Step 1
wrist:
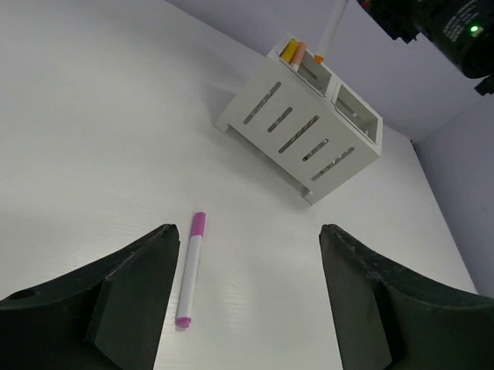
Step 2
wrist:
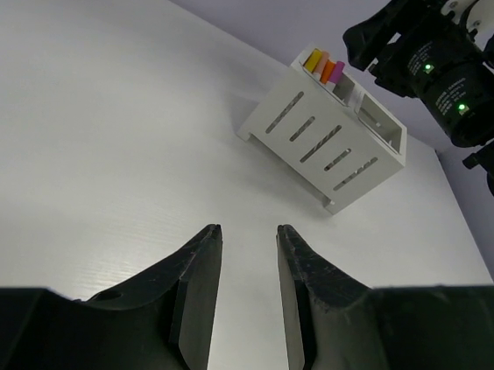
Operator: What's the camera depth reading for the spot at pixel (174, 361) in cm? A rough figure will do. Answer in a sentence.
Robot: The spot at pixel (174, 361) is at a depth of 8 cm.
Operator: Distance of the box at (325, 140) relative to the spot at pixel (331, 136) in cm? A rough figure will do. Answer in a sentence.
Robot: The Euclidean distance from the spot at pixel (331, 136) to the box at (325, 140) measures 1 cm.
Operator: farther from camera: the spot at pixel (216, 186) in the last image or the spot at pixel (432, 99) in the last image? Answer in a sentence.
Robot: Comparing how far the spot at pixel (216, 186) in the last image and the spot at pixel (432, 99) in the last image are from the camera, the farther is the spot at pixel (216, 186) in the last image.
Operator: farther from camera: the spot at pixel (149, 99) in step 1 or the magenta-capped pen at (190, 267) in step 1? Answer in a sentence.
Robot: Ranking the spot at pixel (149, 99) in step 1 and the magenta-capped pen at (190, 267) in step 1 by depth, the farther comes out as the spot at pixel (149, 99) in step 1.
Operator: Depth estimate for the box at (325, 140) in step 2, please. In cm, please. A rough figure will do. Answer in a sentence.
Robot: Along the camera's viewing axis, the box at (325, 140) in step 2 is 44 cm out.
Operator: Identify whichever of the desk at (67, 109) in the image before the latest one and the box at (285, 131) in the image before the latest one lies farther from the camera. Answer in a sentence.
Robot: Ranking the desk at (67, 109) in the image before the latest one and the box at (285, 131) in the image before the latest one by depth, the farther comes out as the box.
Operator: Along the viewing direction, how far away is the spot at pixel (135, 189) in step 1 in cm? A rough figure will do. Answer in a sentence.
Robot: From where the picture was taken, the spot at pixel (135, 189) in step 1 is about 36 cm away.
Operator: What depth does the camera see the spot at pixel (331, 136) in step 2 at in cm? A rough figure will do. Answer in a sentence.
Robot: The estimated depth of the spot at pixel (331, 136) in step 2 from the camera is 43 cm.
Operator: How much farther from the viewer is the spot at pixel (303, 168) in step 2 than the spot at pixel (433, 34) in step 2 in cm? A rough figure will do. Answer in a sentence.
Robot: Along the optical axis, the spot at pixel (303, 168) in step 2 is offset behind the spot at pixel (433, 34) in step 2 by 17 cm.
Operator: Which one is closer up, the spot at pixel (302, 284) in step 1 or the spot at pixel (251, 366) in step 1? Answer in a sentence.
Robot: Of the spot at pixel (251, 366) in step 1 and the spot at pixel (302, 284) in step 1, the one nearer the lens is the spot at pixel (251, 366) in step 1.
